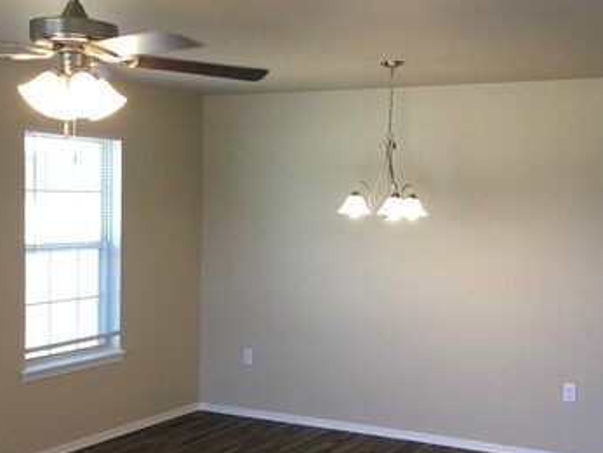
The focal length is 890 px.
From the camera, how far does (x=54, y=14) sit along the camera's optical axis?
3776 millimetres

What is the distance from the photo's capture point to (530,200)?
5601 mm

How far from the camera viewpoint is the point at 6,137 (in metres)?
5.08

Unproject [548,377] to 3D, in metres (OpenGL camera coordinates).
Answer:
(1.54, -0.95, -5.56)

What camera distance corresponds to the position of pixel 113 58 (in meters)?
2.89

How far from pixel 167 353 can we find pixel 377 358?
5.04 feet

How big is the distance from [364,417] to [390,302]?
84cm

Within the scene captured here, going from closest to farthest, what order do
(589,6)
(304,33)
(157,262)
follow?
(589,6) < (304,33) < (157,262)

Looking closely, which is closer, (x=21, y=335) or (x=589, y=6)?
(x=589, y=6)

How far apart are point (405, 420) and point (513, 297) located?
115 cm

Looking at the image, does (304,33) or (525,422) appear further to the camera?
(525,422)

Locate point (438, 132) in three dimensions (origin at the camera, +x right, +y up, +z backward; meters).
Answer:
(0.90, 0.62, -5.90)

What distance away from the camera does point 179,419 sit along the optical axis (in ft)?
21.4

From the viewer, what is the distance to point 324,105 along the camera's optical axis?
20.7ft

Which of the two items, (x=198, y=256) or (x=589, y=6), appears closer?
(x=589, y=6)

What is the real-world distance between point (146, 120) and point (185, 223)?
0.86 m

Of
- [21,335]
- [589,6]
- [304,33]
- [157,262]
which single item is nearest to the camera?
[589,6]

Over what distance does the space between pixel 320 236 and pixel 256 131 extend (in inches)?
36.4

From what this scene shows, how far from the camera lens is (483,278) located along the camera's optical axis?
5.75m

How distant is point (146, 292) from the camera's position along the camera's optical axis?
6.25 m

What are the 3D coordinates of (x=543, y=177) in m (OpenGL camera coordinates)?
(1.50, 0.30, -5.57)

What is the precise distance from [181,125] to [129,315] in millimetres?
1433

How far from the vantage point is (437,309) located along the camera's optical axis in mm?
5918
